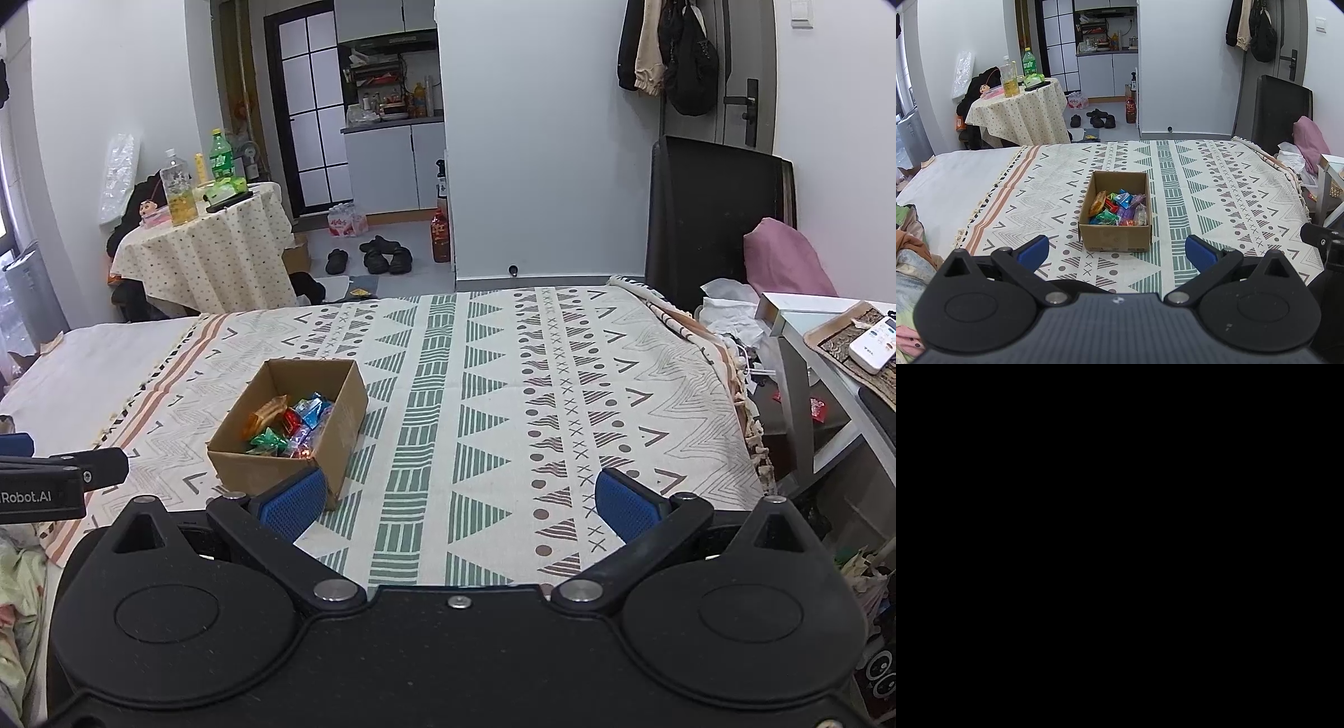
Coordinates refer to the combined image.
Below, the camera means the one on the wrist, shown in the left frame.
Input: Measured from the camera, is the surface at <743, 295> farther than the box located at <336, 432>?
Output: Yes
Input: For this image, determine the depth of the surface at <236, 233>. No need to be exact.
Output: About 984 millimetres
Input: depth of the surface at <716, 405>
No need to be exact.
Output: About 513 millimetres
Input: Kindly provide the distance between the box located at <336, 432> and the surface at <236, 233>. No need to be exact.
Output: About 820 millimetres
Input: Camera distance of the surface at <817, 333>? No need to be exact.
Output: About 307 millimetres
